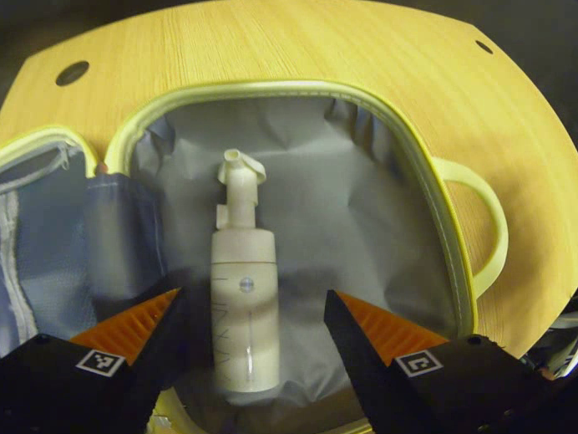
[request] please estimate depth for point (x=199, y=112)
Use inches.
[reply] Point (x=199, y=112) sits about 7.4 in away.
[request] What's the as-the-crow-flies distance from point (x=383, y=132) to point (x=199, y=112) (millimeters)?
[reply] The distance is about 150 mm.
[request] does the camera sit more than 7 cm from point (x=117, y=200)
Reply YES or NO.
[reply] YES
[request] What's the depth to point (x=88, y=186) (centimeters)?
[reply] 14.0 cm.
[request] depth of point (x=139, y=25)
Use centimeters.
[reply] Roughly 26.8 cm from the viewpoint.
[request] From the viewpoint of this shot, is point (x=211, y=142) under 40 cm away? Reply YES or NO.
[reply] YES
